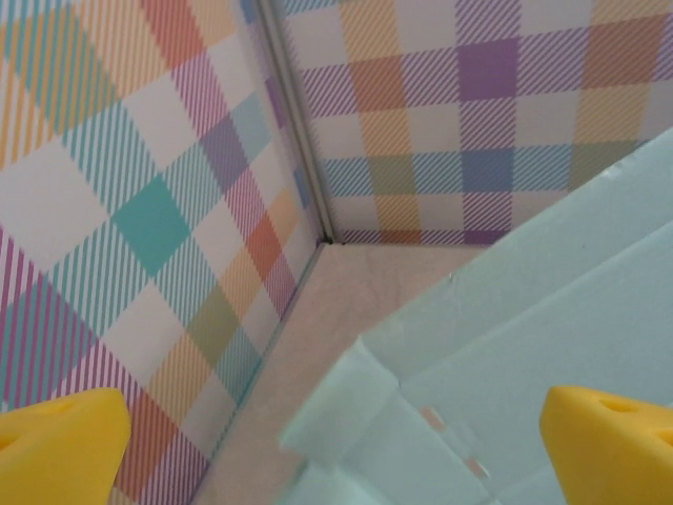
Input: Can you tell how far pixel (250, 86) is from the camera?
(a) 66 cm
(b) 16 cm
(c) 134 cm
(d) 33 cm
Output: a
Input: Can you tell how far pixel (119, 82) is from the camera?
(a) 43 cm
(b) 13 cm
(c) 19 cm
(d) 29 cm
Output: a
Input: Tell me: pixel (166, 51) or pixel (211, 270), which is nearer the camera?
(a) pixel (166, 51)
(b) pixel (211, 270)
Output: a
